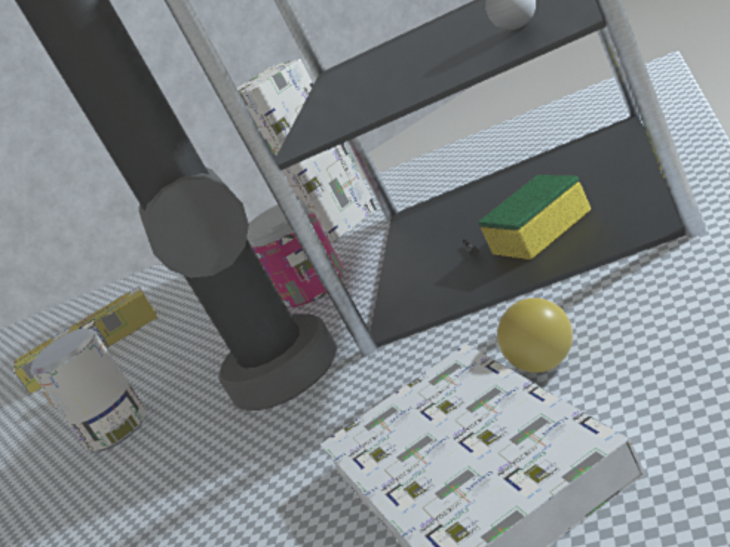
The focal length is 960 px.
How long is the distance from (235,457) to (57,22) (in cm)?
39.5

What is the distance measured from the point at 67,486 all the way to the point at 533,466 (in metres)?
0.536

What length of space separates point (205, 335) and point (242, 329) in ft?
0.842

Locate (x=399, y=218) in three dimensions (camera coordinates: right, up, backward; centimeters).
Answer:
(4.2, 6.5, -114.2)

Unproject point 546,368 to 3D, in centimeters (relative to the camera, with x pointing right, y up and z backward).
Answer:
(13.5, -7.1, -71.7)

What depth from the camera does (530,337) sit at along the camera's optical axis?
703mm

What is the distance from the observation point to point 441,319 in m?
0.874

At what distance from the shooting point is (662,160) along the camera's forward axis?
0.779m

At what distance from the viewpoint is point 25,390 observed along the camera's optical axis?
1247 mm

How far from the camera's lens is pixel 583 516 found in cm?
58.1

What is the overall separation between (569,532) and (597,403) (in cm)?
12.1

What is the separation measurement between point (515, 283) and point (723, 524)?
1.199 feet

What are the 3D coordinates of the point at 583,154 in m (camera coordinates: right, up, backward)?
(0.239, 0.130, -1.051)

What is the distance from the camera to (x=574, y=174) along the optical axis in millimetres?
1017

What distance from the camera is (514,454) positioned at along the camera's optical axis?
2.021 ft

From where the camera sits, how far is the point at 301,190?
117.2 centimetres

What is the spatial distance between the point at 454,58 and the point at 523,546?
1.495 feet

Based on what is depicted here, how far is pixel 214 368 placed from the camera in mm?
1028
